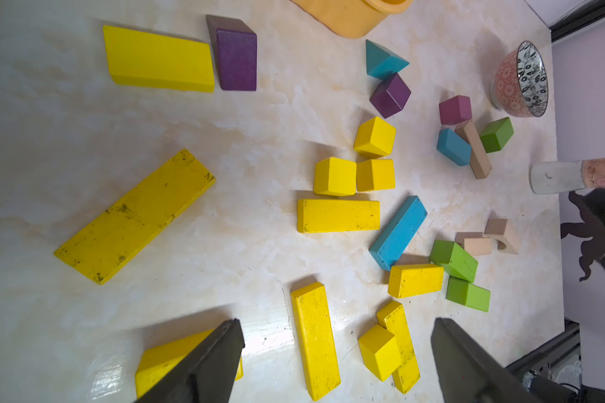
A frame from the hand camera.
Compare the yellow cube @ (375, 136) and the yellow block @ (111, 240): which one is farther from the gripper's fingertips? The yellow cube.
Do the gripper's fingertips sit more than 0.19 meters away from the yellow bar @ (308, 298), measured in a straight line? No.
